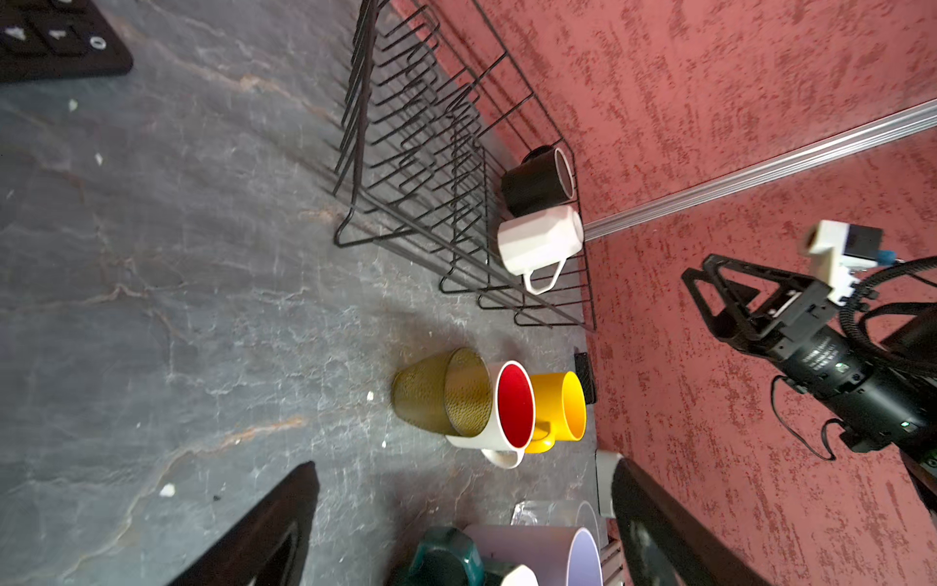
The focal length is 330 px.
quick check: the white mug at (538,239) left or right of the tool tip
Should be right.

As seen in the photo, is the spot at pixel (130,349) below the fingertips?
No.

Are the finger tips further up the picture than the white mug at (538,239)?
No.

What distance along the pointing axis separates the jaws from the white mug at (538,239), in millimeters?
About 396 mm along the axis.

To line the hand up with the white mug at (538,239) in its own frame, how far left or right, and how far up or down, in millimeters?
Shift 112 mm to the right and 63 mm down.

